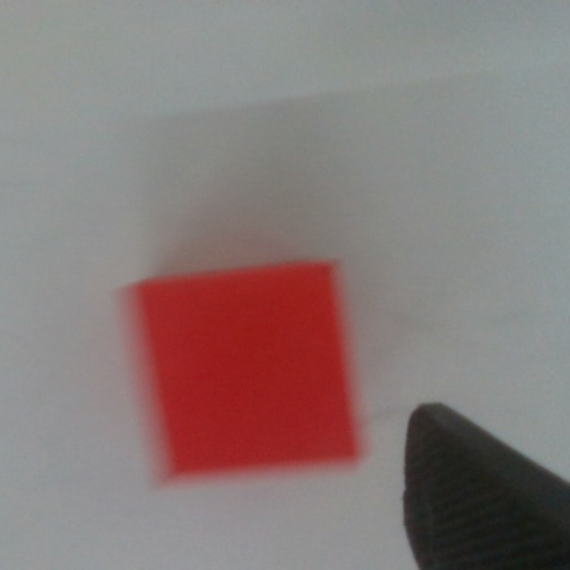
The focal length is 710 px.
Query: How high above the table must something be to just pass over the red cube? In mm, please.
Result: 43 millimeters.
